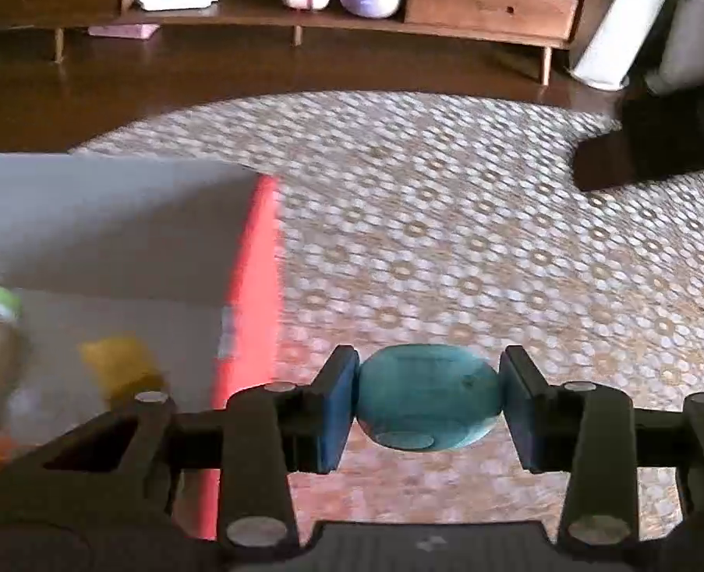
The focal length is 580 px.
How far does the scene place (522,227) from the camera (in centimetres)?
44.6

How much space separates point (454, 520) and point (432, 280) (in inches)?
6.82

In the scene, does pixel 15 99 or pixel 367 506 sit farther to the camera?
pixel 15 99

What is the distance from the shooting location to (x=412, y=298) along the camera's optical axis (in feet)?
1.277

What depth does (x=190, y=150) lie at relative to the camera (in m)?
0.492

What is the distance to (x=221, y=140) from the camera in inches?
19.90

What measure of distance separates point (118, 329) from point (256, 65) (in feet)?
4.796

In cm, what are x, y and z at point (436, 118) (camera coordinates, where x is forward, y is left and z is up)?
(54.9, -8.1, 16.3)

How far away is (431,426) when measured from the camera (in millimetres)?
126

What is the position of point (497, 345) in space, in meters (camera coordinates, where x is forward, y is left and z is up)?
(0.363, -0.091, -0.039)

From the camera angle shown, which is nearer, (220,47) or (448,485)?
(448,485)

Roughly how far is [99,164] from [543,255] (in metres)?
0.315

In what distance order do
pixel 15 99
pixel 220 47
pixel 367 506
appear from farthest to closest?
pixel 220 47
pixel 15 99
pixel 367 506

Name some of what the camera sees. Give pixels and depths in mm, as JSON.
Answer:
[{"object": "red box", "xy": [249, 277], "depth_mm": 252}]

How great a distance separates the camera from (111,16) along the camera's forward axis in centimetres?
149.7

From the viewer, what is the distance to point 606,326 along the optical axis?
0.377 metres

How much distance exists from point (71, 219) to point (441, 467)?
0.839 feet

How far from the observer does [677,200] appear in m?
0.485
